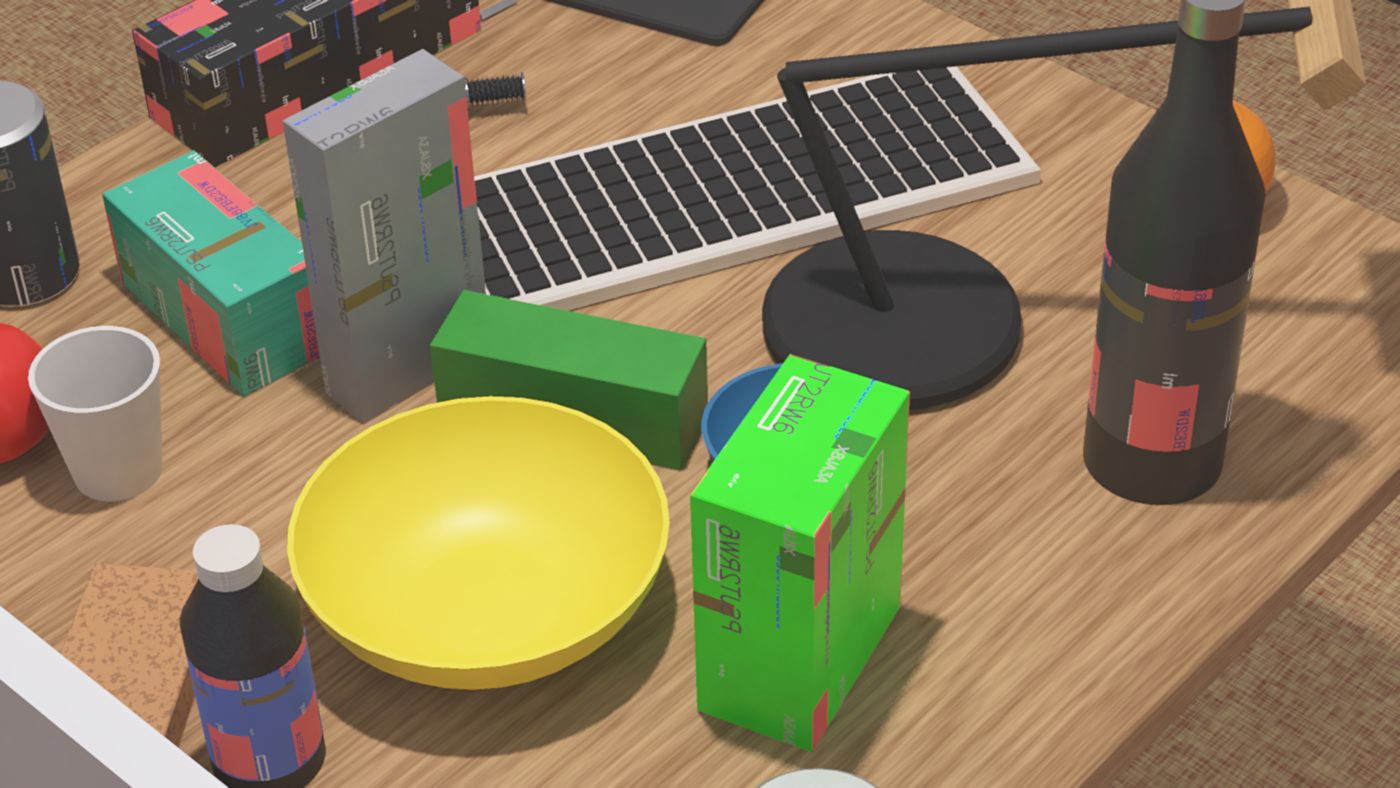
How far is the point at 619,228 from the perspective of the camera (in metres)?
1.563

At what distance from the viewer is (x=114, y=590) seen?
4.404 feet

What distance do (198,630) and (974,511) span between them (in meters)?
0.430

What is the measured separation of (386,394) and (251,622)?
289 millimetres

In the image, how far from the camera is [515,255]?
1.546m

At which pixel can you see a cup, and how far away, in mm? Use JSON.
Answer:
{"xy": [108, 434], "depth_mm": 1383}

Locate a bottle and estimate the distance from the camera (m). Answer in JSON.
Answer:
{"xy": [1176, 277], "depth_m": 1.299}

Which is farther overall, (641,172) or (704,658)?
(641,172)

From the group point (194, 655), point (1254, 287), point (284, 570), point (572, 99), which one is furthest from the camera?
point (572, 99)

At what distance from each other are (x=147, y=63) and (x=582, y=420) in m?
0.445

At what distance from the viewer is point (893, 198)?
5.195 feet

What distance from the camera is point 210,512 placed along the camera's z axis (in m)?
1.417

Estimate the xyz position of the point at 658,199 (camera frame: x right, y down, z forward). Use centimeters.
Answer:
(-2.5, -11.7, 158.3)

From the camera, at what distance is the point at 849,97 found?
5.431ft

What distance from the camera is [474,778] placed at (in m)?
1.277

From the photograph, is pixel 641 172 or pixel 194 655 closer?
pixel 194 655

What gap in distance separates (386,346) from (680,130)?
283 millimetres

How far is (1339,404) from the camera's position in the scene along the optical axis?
146.1 centimetres

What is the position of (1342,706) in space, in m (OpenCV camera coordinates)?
(0.511, 0.249, 2.089)
